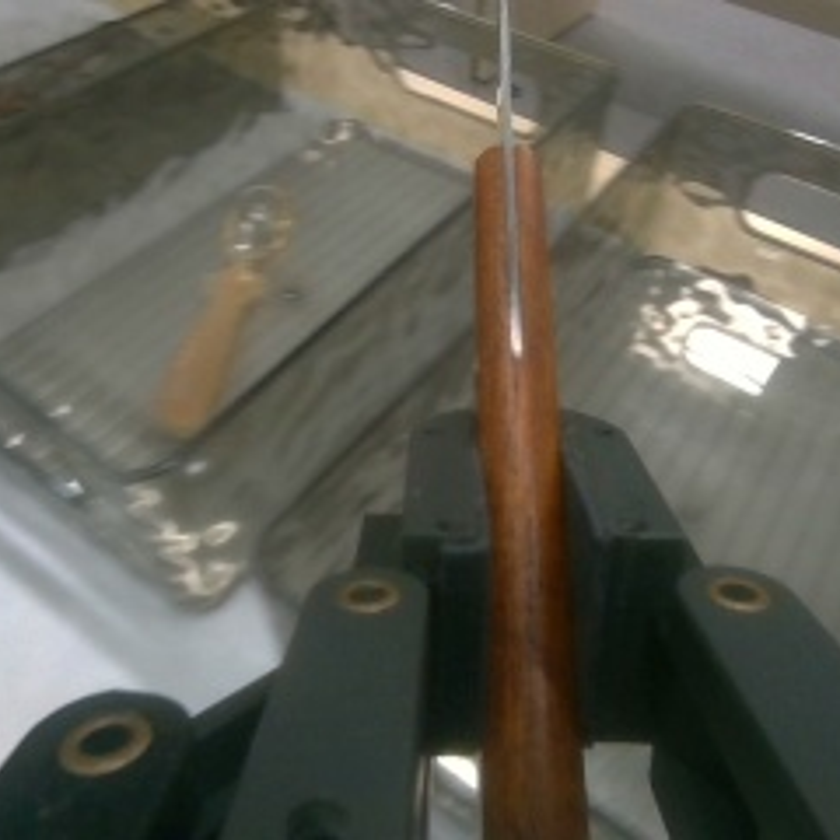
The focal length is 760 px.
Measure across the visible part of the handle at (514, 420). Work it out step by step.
Real span ≈ 1.2 cm
Endpoints: (477, 421), (561, 419)
Span in pixels = √((561 - 477)² + (421 - 419)²) = 84 px
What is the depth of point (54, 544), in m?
0.246
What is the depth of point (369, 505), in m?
0.204
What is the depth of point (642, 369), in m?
0.310
